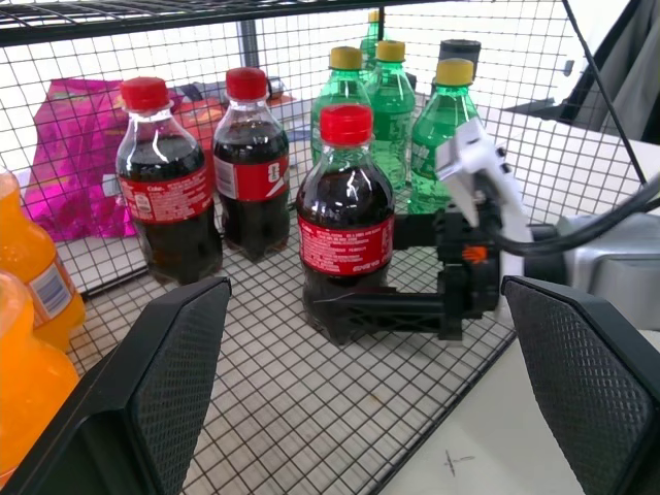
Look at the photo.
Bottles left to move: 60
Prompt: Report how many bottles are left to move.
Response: There are 60 bottles left to move.

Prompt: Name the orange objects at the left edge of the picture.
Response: Bottles of orange drink

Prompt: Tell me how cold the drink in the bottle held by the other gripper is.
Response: I can't tell the drink's temperature from a photo.

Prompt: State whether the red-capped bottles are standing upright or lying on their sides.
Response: The red-capped bottles are standing upright.

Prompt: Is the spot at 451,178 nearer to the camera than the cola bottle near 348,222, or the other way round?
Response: The spot at 451,178 is the nearer one.

